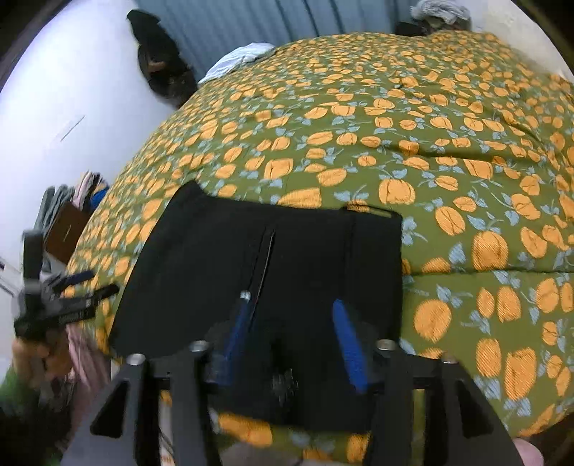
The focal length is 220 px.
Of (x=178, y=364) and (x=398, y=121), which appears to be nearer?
(x=178, y=364)

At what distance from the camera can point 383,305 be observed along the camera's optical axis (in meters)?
0.147

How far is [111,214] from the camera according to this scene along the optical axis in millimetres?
419

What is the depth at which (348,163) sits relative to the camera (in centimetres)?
25.5

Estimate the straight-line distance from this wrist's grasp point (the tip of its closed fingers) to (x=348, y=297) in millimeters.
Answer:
51

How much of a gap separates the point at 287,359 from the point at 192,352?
0.094 meters

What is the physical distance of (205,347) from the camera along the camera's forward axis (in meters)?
0.075

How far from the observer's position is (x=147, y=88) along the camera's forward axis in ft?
5.237

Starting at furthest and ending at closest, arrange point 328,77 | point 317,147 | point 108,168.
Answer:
point 108,168 > point 328,77 > point 317,147

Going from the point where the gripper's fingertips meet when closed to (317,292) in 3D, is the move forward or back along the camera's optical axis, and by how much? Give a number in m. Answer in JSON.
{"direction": "forward", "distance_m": 0.038}

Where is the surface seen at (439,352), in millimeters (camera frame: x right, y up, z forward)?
(109, -78, 121)

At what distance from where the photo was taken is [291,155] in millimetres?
298

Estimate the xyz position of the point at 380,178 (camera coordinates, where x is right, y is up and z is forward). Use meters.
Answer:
(0.102, 0.078, 0.228)

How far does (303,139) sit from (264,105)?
7.84 inches

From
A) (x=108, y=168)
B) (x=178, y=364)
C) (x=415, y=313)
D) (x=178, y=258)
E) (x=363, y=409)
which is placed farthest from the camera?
(x=108, y=168)

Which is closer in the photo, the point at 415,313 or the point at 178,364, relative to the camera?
the point at 178,364

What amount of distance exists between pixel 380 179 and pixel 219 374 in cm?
23.8

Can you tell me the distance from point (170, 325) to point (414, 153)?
35.5 centimetres

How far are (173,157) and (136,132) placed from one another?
2082mm

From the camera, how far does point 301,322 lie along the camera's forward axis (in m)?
0.158

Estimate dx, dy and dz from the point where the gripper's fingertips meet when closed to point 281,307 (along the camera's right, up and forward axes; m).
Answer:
(-0.008, -0.011, 0.039)

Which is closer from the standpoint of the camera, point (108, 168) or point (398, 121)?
point (398, 121)

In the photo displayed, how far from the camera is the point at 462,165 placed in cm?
20.8

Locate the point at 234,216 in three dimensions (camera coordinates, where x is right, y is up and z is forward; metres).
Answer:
(-0.062, 0.033, 0.236)

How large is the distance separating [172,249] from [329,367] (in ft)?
0.727

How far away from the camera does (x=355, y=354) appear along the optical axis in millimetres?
75

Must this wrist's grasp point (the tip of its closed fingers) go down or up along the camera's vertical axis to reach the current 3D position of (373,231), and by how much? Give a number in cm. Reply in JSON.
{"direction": "up", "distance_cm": 5.0}
